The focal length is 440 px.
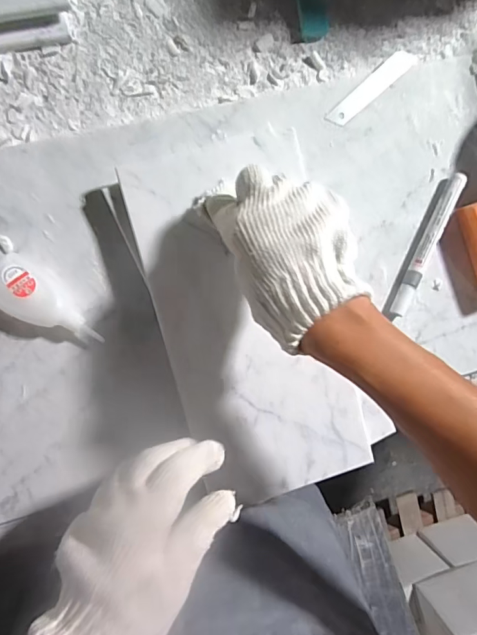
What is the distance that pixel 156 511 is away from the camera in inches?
10.77

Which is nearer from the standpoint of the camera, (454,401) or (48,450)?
(454,401)

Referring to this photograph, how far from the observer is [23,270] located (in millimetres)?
356

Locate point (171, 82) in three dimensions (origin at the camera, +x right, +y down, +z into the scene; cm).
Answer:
(-5.9, -20.9, 39.3)

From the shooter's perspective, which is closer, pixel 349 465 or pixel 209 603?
pixel 209 603

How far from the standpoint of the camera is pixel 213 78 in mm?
398

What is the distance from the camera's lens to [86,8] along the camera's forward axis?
0.379 m

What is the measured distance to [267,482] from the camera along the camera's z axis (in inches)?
15.37

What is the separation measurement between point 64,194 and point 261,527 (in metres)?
0.339

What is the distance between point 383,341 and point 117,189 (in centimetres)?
23.7

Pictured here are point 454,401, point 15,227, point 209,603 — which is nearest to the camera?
point 454,401

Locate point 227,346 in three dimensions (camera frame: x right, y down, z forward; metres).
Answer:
(-0.009, 0.024, 0.371)

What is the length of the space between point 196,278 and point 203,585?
0.774 ft

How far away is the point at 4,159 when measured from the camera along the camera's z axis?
36.4 cm

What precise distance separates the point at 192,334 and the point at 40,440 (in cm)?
16.3

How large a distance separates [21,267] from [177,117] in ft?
0.605

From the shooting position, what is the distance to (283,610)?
317 millimetres

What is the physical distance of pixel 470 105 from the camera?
0.433 m

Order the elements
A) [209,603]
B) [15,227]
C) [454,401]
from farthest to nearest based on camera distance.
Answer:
[15,227] → [209,603] → [454,401]

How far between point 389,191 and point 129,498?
1.137 feet

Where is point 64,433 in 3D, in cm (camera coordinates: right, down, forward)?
(-15.2, 10.2, 38.7)

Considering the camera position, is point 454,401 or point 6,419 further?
point 6,419

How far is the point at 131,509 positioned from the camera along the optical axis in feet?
0.889
